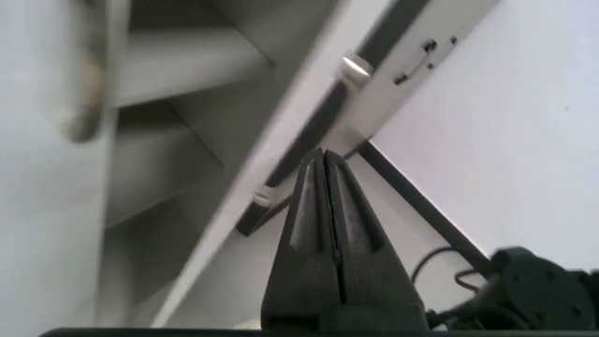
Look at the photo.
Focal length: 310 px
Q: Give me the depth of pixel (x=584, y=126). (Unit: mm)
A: About 734 mm.
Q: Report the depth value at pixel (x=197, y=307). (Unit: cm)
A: I'd estimate 77.2 cm.
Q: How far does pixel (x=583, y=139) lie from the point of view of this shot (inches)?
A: Approximately 29.3 in.
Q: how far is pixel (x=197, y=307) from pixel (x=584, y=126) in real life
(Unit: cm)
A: My estimate is 108.4 cm.
